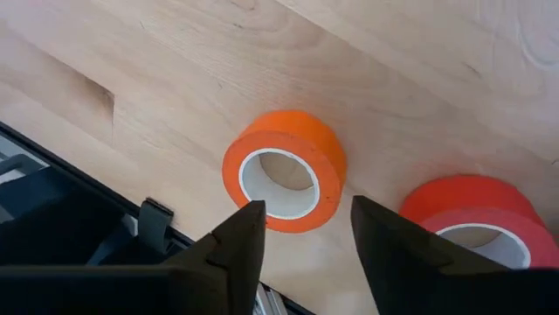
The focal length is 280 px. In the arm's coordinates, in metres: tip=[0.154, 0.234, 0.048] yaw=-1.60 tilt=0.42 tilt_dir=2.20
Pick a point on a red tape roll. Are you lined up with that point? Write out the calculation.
Red tape roll: pixel (468, 218)
Going straight down, the gripper lands at: (322, 170)
Offset right in the image ≈ 0.063 m
Offset up in the image ≈ -0.008 m
Image right, in the arm's axes = (cos(yaw), sin(yaw)) = (cos(-1.60), sin(-1.60)) = (-0.029, -1.000)
Image up, in the arm's axes = (-sin(yaw), cos(yaw)) = (1.000, -0.029)
Move = offset right × image right + offset up × image up = 0.063 × (-0.029, -1.000) + (-0.008) × (1.000, -0.029) = (-0.010, -0.063) m
Target = tip + move = (0.154, 0.234) + (-0.010, -0.063) = (0.144, 0.171) m
Distance to move = √((-0.010)² + (-0.063)²) = 0.064 m
Lined up (within 0.02 m)? 0.064 ≥ 0.02, so no
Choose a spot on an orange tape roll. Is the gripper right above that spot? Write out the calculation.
Orange tape roll: pixel (286, 169)
Going straight down, the gripper lands at: (322, 170)
Offset right in the image ≈ -0.024 m
Offset up in the image ≈ -0.021 m
Image right, in the arm's axes = (cos(yaw), sin(yaw)) = (cos(-1.60), sin(-1.60)) = (-0.029, -1.000)
Image up, in the arm's axes = (-sin(yaw), cos(yaw)) = (1.000, -0.029)
Move = offset right × image right + offset up × image up = -0.024 × (-0.029, -1.000) + (-0.021) × (1.000, -0.029) = (-0.020, 0.025) m
Target = tip + move = (0.154, 0.234) + (-0.020, 0.025) = (0.134, 0.259) m
Distance to move = √((-0.020)² + 0.025²) = 0.032 m
Lined up (within 0.02 m)? 0.032 ≥ 0.02, so no
